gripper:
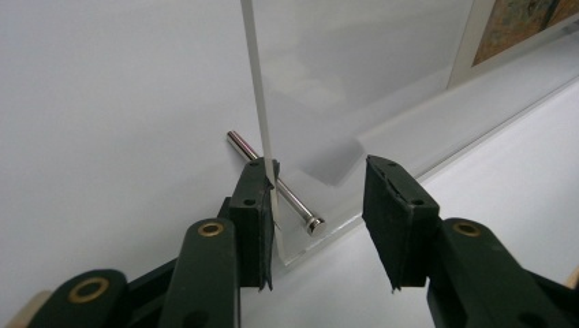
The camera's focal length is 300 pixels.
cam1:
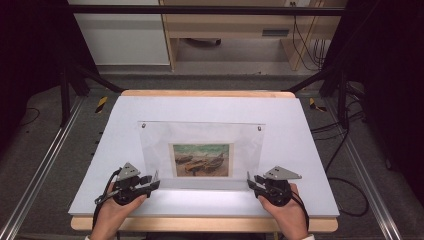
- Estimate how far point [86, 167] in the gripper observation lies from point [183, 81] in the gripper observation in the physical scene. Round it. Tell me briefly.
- Approximately 7 centimeters.
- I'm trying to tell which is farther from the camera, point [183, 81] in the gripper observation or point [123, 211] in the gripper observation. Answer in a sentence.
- My answer is point [183, 81] in the gripper observation.
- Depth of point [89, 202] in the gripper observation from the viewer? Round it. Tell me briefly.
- Estimated at 13 centimeters.
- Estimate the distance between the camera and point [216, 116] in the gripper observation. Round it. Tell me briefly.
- Depth: 16 centimeters.
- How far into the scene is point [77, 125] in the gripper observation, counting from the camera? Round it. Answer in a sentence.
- I'd estimate 14 centimeters.
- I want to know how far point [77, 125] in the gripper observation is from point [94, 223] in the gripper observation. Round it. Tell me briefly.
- About 5 centimeters, straight-line.
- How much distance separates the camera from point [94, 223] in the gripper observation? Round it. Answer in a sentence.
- That's 12 centimeters.
